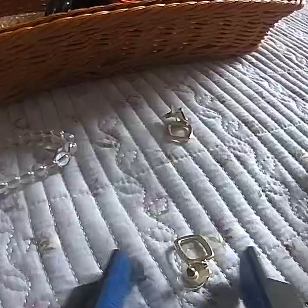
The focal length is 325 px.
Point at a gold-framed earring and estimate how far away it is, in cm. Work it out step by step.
Location: (192, 260)
Edges: (180, 265), (213, 256)
Apparent span = √((213 - 180)² + (265 - 256)²) = 34 px
True span ≈ 1.4 cm
Distance from the camera = focal length · true span / apparent span = 325 · 1.4 / 34 = 13.4 cm
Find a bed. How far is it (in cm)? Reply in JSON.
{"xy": [238, 157], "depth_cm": 17.2}
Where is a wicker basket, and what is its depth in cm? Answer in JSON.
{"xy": [111, 36], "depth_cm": 18.1}
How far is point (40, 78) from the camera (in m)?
0.190
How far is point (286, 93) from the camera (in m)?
0.227
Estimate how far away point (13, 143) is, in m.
0.169
